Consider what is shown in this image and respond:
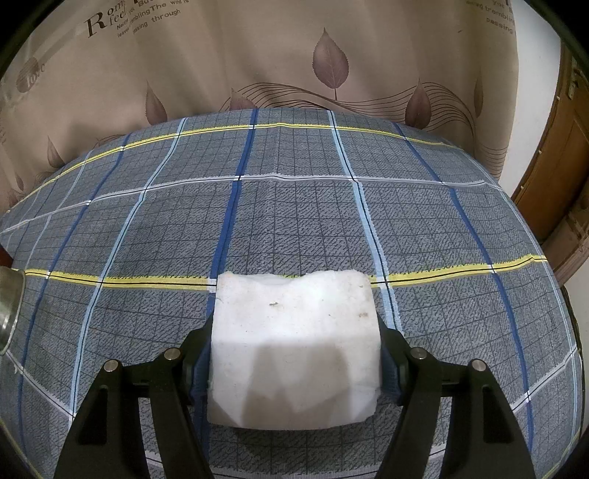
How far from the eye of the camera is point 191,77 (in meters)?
0.222

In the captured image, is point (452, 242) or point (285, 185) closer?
point (452, 242)

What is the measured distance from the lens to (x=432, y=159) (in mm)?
230

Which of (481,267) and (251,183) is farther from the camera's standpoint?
(251,183)

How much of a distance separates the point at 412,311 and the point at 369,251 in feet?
0.160

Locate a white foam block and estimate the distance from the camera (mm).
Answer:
(295, 350), 81 mm

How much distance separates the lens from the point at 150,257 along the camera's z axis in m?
0.144

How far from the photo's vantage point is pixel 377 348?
81 millimetres

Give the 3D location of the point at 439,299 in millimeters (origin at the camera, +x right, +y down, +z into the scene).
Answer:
(93, 31, 120)

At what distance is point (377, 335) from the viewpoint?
0.084 metres

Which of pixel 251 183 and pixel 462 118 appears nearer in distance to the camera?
pixel 251 183

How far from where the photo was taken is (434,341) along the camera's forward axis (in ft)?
0.342

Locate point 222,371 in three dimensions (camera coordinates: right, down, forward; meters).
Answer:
(-0.028, 0.047, 0.077)

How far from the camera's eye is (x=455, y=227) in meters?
0.157

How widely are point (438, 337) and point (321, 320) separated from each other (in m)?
0.079

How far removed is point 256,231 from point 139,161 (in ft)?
0.728

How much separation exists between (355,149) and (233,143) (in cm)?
14.0

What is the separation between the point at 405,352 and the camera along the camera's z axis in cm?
7.4
